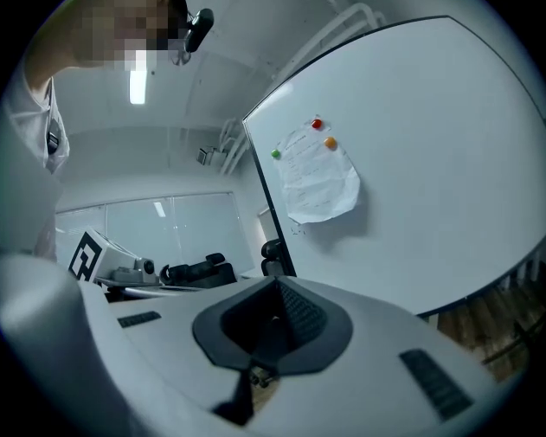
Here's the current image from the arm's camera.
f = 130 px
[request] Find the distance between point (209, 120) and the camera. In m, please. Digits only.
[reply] 1.867
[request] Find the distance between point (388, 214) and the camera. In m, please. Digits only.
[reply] 0.239
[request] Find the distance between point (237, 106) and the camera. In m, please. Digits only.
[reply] 1.729
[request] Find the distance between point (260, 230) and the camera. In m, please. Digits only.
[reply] 2.365
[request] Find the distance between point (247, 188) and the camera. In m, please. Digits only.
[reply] 2.421
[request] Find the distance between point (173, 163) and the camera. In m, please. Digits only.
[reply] 1.930
